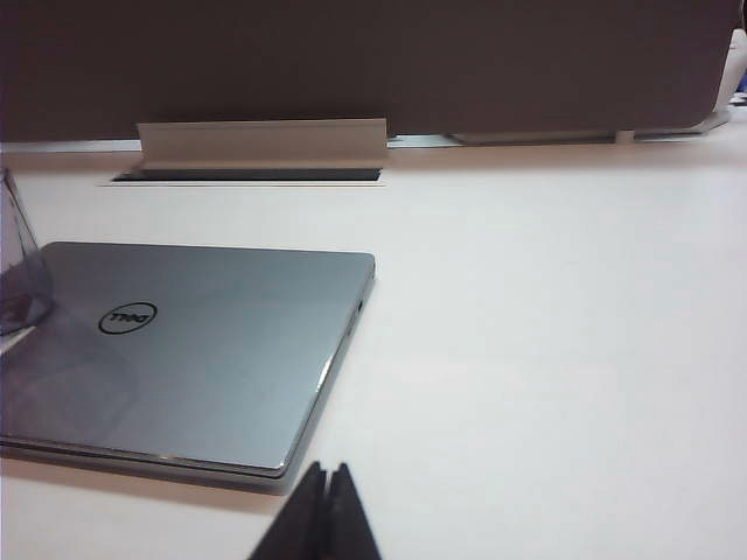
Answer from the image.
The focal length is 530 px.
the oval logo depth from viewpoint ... 39.1 centimetres.
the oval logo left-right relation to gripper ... Left.
